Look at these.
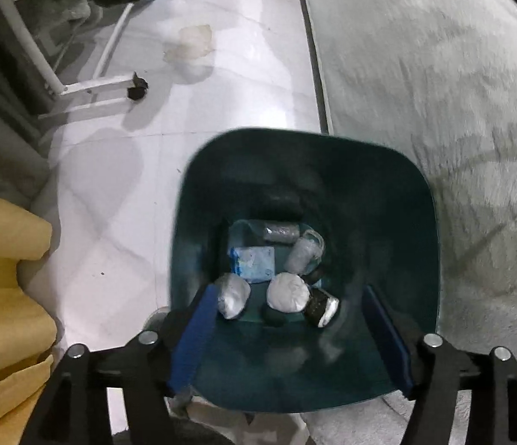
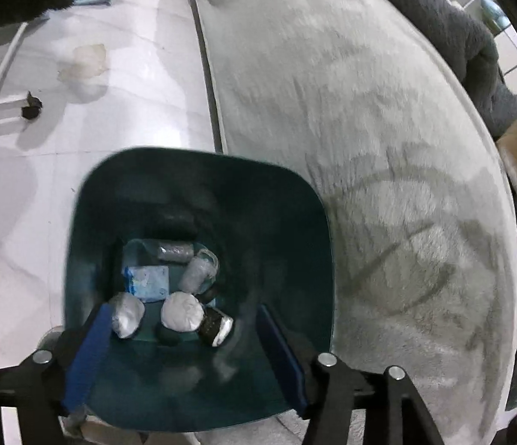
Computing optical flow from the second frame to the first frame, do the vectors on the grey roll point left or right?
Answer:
right
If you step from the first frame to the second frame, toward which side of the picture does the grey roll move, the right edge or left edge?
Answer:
left edge
